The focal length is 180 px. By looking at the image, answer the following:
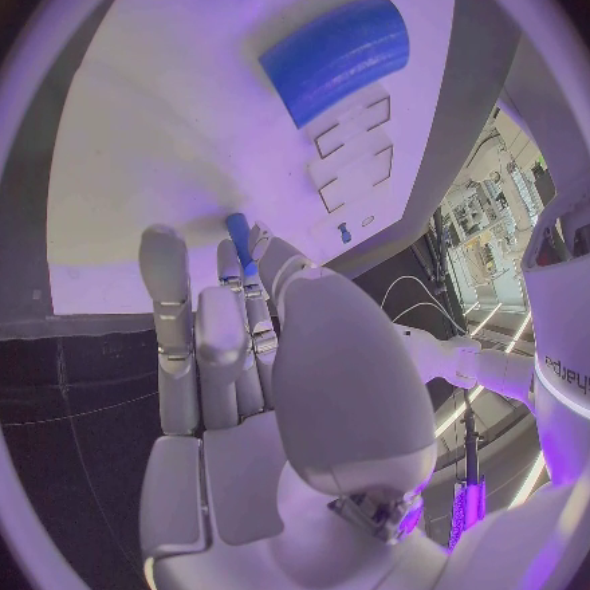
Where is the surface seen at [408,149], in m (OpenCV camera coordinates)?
(0.119, -0.124, 0.147)

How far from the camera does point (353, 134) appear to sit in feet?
0.341

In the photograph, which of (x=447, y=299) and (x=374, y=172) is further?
(x=447, y=299)

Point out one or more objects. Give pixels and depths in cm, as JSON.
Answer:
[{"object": "small blue peg", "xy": [239, 236], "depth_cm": 13.0}]

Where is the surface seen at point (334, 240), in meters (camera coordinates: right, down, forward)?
(0.063, -0.070, 0.284)

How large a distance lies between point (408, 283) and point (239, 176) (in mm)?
786

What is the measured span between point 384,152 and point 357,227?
0.153 m

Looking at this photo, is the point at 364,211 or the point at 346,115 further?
the point at 364,211

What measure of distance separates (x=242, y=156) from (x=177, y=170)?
0.138 feet

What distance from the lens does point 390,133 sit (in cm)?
12.3

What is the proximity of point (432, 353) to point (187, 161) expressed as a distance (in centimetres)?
51.4

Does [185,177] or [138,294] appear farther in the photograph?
[138,294]

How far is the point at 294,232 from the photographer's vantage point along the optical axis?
0.215 meters

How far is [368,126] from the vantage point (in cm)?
10.0

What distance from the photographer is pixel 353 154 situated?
118mm

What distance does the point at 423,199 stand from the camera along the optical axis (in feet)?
0.925

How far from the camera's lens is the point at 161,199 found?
0.098 m

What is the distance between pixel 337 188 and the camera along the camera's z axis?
0.141 m
